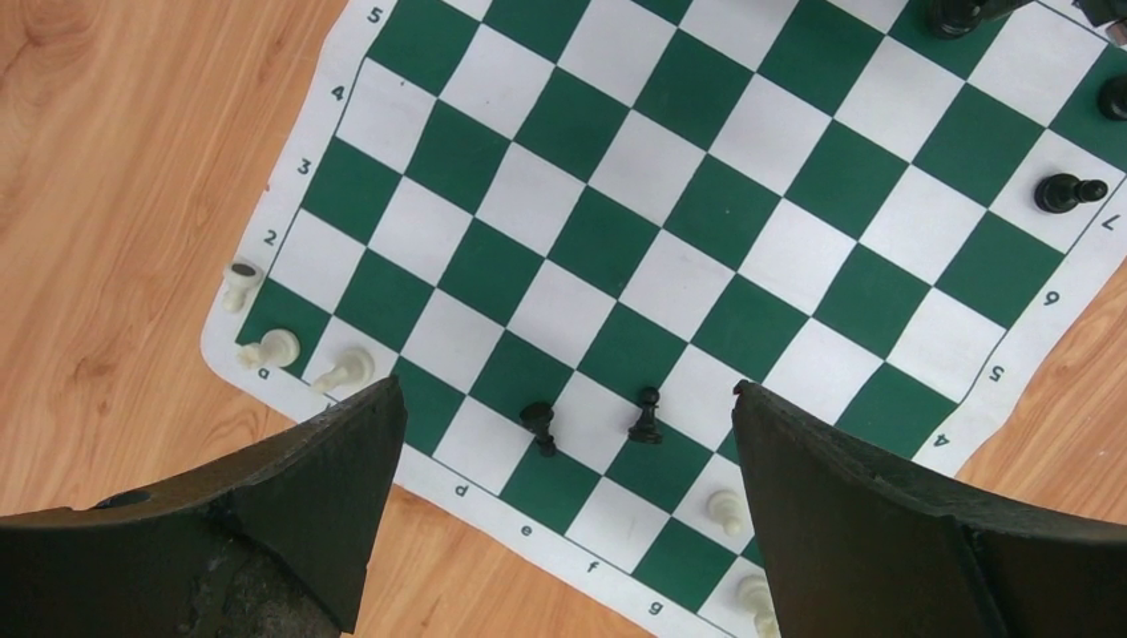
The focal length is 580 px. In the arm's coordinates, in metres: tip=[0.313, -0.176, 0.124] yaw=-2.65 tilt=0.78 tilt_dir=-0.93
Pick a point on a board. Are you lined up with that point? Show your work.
Board: at (665, 173)
Where the gripper would land if lowered straight down: (604, 334)
Gap right in the image ≈ 0.025 m
Gap up in the image ≈ 0.070 m
Image right, in the arm's axes = (cos(yaw), sin(yaw)) = (cos(-2.65), sin(-2.65)) = (-0.882, -0.472)
Image up, in the arm's axes = (-sin(yaw), cos(yaw)) = (0.472, -0.882)
Move = gap right × image right + gap up × image up = 0.025 × (-0.882, -0.472) + 0.070 × (0.472, -0.882) = (0.011, -0.074) m
Goal = tip + move = (0.313, -0.176) + (0.011, -0.074) = (0.324, -0.250) m
Distance to move = √(0.011² + (-0.074)²) = 0.075 m
Lined up (within 0.02 m)? 0.075 ≥ 0.02, so no
